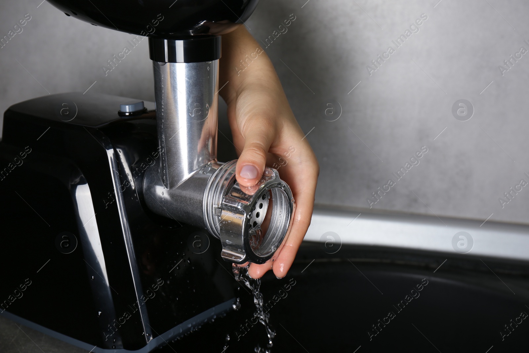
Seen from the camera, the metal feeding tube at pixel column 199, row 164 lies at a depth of 51 cm.
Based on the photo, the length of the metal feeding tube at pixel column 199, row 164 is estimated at 19 cm.
